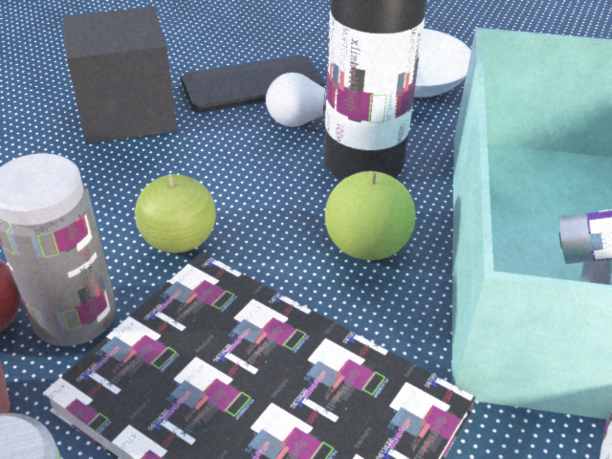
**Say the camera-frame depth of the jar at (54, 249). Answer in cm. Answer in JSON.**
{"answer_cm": 44.7}

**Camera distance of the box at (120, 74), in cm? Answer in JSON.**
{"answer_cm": 65.1}

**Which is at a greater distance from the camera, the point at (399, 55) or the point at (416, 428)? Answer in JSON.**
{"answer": "point at (399, 55)"}

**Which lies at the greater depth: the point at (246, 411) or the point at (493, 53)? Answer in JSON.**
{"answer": "point at (493, 53)"}

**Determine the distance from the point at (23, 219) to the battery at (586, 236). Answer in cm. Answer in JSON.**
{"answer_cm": 35.3}

